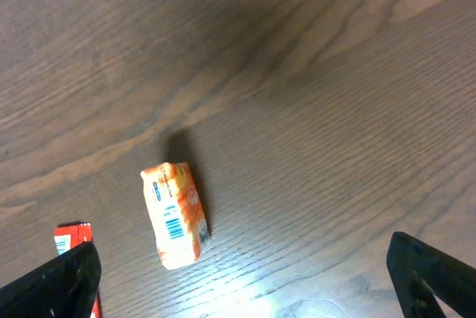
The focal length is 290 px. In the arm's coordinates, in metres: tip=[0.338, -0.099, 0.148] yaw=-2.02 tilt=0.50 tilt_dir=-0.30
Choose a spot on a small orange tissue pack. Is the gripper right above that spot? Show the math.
Small orange tissue pack: at (175, 212)
Spot straight below the gripper: (252, 208)
Error right in the image ≈ -0.053 m
Error up in the image ≈ 0.002 m
Image right, in the arm's axes = (cos(yaw), sin(yaw)) = (cos(-2.02), sin(-2.02)) = (-0.434, -0.901)
Image up, in the arm's axes = (-sin(yaw), cos(yaw)) = (0.901, -0.434)
Move = error right · image right + error up · image up = -0.053 · (-0.434, -0.901) + 0.002 · (0.901, -0.434) = (0.025, 0.047) m
Target = tip + move = (0.338, -0.099) + (0.025, 0.047) = (0.363, -0.052) m
Length of the move = √(0.025² + 0.047²) = 0.053 m
Lined up (within 0.02 m)? 0.053 ≥ 0.02, so no
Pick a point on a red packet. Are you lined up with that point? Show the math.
Red packet: at (72, 234)
Spot straight below the gripper: (252, 208)
Error right in the image ≈ -0.168 m
Error up in the image ≈ -0.027 m
Image right, in the arm's axes = (cos(yaw), sin(yaw)) = (cos(-2.02), sin(-2.02)) = (-0.434, -0.901)
Image up, in the arm's axes = (-sin(yaw), cos(yaw)) = (0.901, -0.434)
Move = error right · image right + error up · image up = -0.168 · (-0.434, -0.901) + (-0.027) · (0.901, -0.434) = (0.049, 0.163) m
Target = tip + move = (0.338, -0.099) + (0.049, 0.163) = (0.387, 0.064) m
Length of the move = √(0.049² + 0.163²) = 0.170 m
Lined up (within 0.02 m)? 0.170 ≥ 0.02, so no
